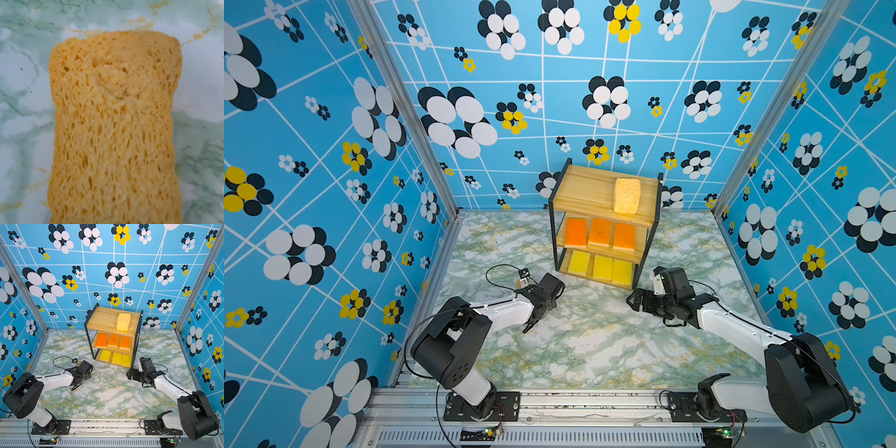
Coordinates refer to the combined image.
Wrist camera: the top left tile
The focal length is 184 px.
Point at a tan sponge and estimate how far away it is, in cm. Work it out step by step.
Pixel: (115, 162)
Opposite edges: (52, 170), (174, 167)
Size in the image = √((174 - 52)² + (170 - 167)²) = 122 px
Actual size ≈ 5.2 cm
Distance from the camera = focal length · actual size / size in the image = 184 · 5.2 / 122 = 7.8 cm
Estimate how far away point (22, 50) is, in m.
0.118
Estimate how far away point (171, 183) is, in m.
0.078
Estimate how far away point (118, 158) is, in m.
0.079
